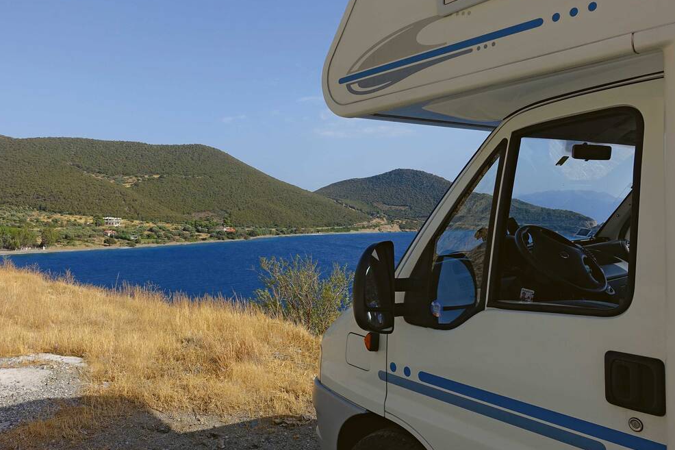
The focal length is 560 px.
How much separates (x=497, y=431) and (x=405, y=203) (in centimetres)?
1692

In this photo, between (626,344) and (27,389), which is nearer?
(626,344)

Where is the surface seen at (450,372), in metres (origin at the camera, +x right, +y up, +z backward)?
(0.41, -0.54, -2.06)

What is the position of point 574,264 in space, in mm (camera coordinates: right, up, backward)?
(911, -149, -2161)

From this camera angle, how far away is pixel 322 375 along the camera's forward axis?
2.99 m

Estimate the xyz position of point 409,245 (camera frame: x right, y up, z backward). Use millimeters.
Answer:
(310, -88, -2401)

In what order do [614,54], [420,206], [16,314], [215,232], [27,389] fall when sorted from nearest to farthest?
[614,54]
[27,389]
[16,314]
[420,206]
[215,232]

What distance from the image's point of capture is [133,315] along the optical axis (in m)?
9.89

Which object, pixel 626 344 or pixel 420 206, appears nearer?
pixel 626 344

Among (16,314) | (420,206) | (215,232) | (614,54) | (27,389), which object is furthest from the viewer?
(215,232)

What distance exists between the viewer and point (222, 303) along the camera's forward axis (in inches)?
434

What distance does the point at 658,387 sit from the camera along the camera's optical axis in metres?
1.44

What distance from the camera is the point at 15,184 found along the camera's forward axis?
5982 centimetres

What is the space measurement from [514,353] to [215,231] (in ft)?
183

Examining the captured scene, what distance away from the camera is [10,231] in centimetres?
3882

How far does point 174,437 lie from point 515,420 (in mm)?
3807

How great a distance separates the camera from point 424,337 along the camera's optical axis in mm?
2197

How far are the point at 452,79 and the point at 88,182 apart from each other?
6949 cm

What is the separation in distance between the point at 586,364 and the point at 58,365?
21.9ft

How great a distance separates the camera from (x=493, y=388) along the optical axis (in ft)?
6.18

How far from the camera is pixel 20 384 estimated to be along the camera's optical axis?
5.96 m

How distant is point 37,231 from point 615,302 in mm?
47025
